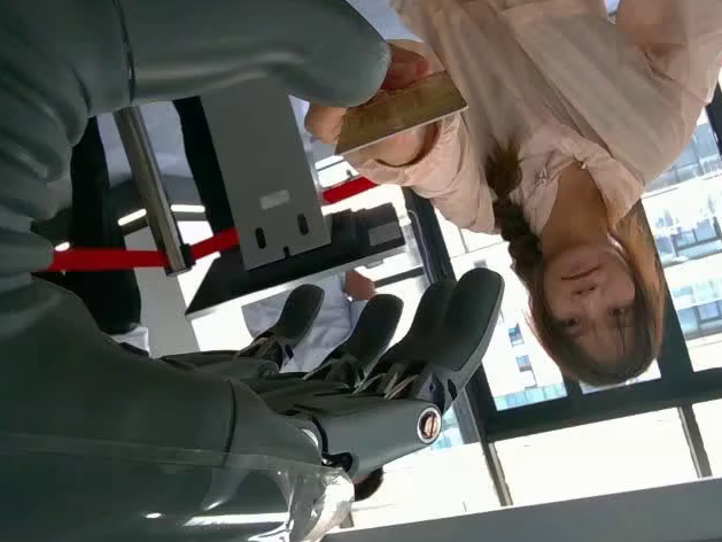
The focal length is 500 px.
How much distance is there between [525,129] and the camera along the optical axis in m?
0.721

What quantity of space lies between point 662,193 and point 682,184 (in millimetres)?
116

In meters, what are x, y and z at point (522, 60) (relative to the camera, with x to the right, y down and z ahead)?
(0.233, -0.303, 0.702)

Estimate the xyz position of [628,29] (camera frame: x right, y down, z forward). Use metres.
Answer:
(0.387, -0.350, 0.695)

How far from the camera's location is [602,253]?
27.03 inches

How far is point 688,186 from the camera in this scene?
2.868m

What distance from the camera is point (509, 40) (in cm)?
69.7

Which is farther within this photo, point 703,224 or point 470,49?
point 703,224

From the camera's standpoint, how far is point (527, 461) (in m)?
3.421

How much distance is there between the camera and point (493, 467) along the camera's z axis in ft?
11.478

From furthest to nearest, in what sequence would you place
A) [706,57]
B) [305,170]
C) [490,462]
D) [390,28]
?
[490,462], [390,28], [305,170], [706,57]

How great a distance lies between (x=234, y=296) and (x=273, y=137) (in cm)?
38.2

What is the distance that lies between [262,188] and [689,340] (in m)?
2.932

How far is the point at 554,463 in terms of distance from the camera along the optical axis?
3344 mm

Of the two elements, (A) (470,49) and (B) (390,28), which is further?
(B) (390,28)

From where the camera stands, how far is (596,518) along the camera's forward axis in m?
3.016

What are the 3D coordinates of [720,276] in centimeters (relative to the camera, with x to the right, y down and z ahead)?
(215.8, 3.1, 283.7)

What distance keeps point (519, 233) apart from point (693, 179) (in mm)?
2739

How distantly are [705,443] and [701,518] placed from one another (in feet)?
1.463

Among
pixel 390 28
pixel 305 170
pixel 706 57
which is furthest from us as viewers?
pixel 390 28

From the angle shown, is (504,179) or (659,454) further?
(659,454)

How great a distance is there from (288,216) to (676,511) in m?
3.085

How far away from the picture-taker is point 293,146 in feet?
3.831
